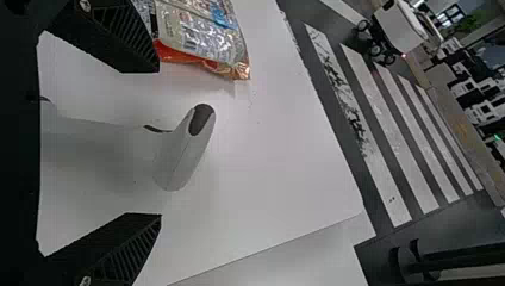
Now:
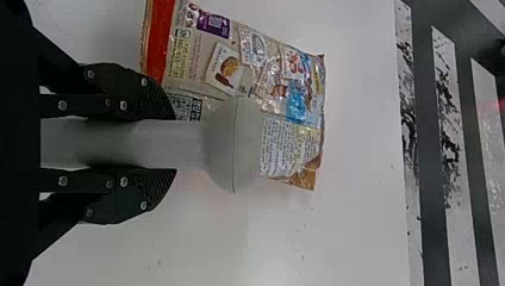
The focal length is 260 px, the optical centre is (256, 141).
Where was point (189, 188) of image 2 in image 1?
[162, 75]
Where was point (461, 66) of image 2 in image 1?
[336, 50]
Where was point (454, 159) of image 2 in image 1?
[356, 119]
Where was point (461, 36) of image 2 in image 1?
[327, 28]
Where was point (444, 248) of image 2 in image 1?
[374, 188]
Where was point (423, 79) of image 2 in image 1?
[312, 63]
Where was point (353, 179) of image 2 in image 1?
[275, 79]
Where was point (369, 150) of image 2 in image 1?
[280, 63]
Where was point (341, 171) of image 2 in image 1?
[265, 74]
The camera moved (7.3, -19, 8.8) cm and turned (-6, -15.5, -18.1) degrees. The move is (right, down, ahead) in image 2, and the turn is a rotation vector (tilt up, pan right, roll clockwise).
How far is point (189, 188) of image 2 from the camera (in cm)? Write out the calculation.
In image 1: (162, 75)
Lens distortion: small
Without the rotation = (162, 75) rotated by (6, 15.5, 18.1) degrees = (262, 34)
Disparity in y = 34 − 188 = -154 px
Pixels from centre = 34 − 141 = -107 px
Depth = (focal length × move down − pixels from centre × move ahead) ÷ disparity = (260 × (-19) − (-107) × 8.8) ÷ (-154) = (-4940 − (-941.6)) ÷ (-154) = -3998.4 ÷ (-154) = 26.0 cm
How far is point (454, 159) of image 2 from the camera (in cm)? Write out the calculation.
In image 1: (356, 119)
Lens distortion: small
Without the rotation = (356, 119) rotated by (6, 15.5, 18.1) degrees = (456, 136)
Disparity in y = 136 − 159 = -23 px
Pixels from centre = 136 − 141 = -5 px
Depth = (focal length × move down − pixels from centre × move ahead) ÷ disparity = (260 × (-19) − (-5) × 8.8) ÷ (-23) = (-4940 − (-44)) ÷ (-23) = -4896 ÷ (-23) = 212.9 cm
